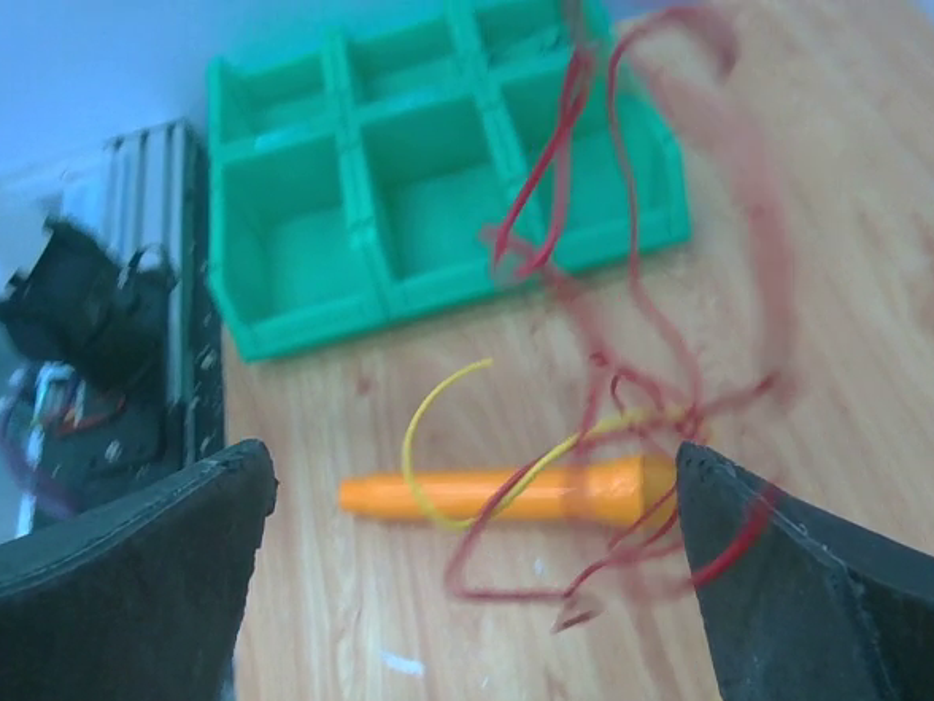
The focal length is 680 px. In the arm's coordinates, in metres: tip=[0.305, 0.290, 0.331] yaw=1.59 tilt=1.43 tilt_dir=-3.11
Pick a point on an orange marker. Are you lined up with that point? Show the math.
Orange marker: pixel (626, 484)
Spot straight below the gripper: (553, 675)
Error right in the image: about 0.052 m
Error up in the image: about 0.101 m
Image right, in the arm's axes = (cos(yaw), sin(yaw)) = (cos(1.59), sin(1.59)) = (-0.019, 1.000)
Image up, in the arm's axes = (-sin(yaw), cos(yaw)) = (-1.000, -0.019)
Move = error right * image right + error up * image up = 0.052 * (-0.019, 1.000) + 0.101 * (-1.000, -0.019) = (-0.102, 0.050) m
Target = tip + move = (0.305, 0.290) + (-0.102, 0.050) = (0.203, 0.340) m
Length of the move = sqrt((-0.102)^2 + 0.050^2) = 0.114 m
Lined up (within 0.02 m)? 0.114 >= 0.02, so no
